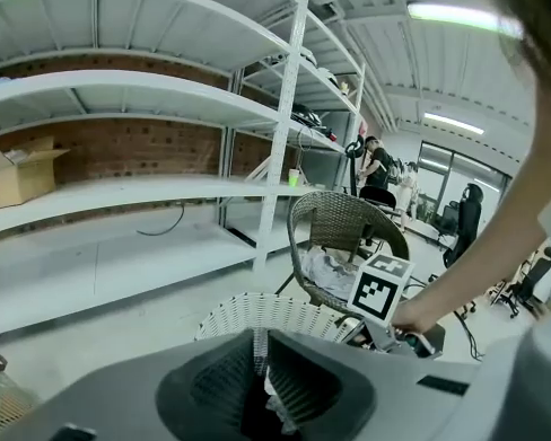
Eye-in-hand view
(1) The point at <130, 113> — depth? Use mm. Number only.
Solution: 758
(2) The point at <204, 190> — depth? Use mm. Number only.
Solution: 749
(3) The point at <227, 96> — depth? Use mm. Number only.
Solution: 648
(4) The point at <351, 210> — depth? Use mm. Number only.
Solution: 817
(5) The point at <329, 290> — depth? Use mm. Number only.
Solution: 513
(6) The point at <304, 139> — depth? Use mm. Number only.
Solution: 1335
